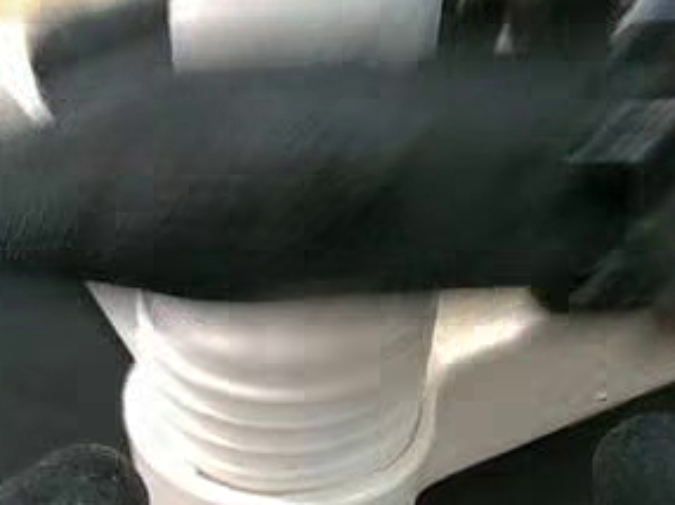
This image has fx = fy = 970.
### Point 409,366: less than 10 inches from camera?
Options: No | Yes
Yes

### Is it the case that point 388,451 is closer to the camera than point 390,277?
Options: Yes | No
No

### Tell me how far into the scene point 404,109 sits, measured from the camera.
Options: 13.0 inches | 3.9 inches | 23.8 inches | 7.1 inches
3.9 inches

### how far is point 404,109 from point 388,451 in real life
Options: 3.7 inches | 1.8 inches | 7.8 inches
3.7 inches

### How far off is point 628,69 from point 57,152?
Options: 1.3 inches | 2.4 inches
2.4 inches

